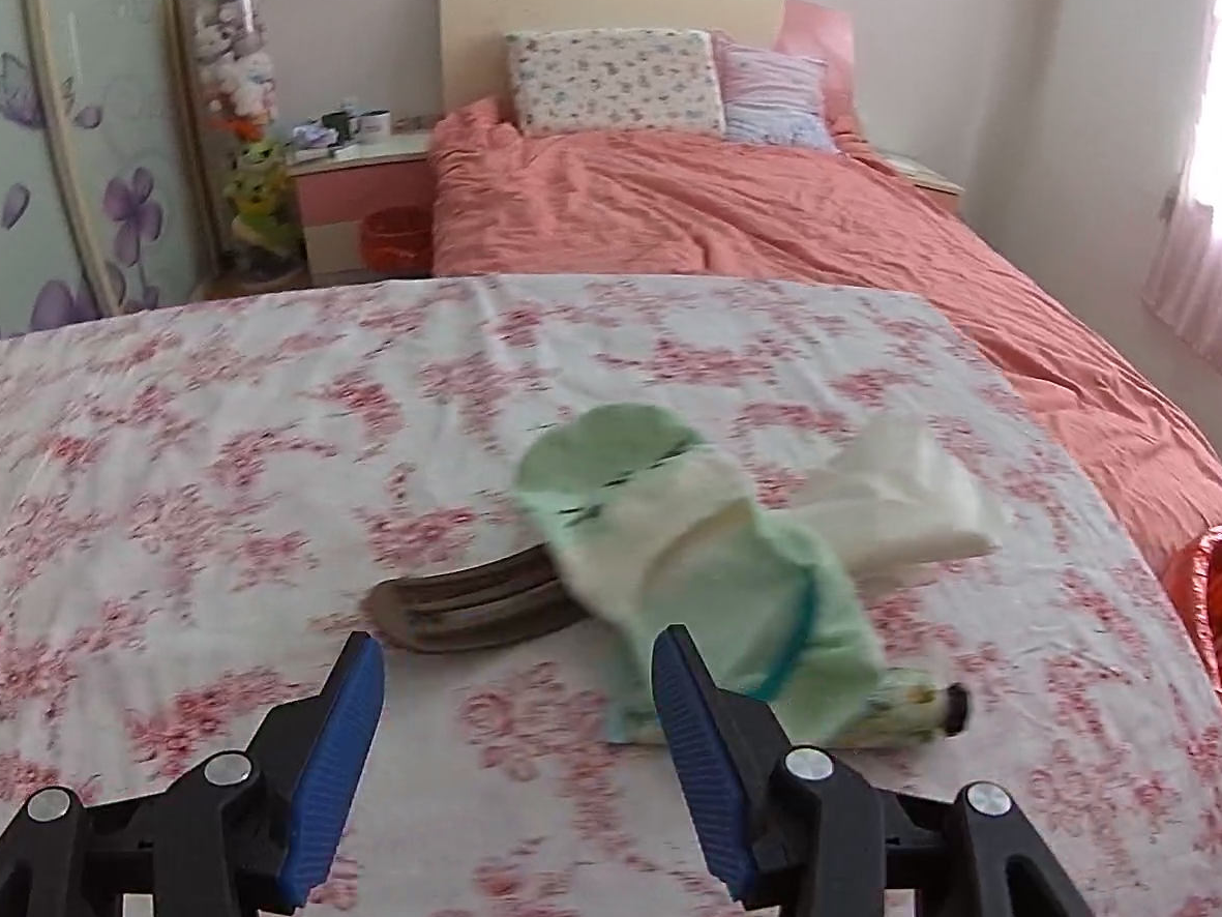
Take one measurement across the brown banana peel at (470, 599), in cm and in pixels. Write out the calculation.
Real span ≈ 2.7 cm
Opposite edges: (463, 568), (483, 650)
Span in the image = √((483 − 463)² + (650 − 568)²) = 84 px
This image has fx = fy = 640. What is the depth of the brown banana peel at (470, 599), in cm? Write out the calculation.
Depth = focal length × real span ÷ span in the image = 640 × 2.7 ÷ 84 = 20.6 cm
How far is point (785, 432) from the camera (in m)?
0.280
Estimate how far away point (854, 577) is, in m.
0.170
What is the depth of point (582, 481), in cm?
21.9
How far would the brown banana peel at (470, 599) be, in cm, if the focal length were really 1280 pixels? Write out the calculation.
Depth = focal length × real span ÷ span in the image = 1280 × 2.7 ÷ 84 = 41.1 cm
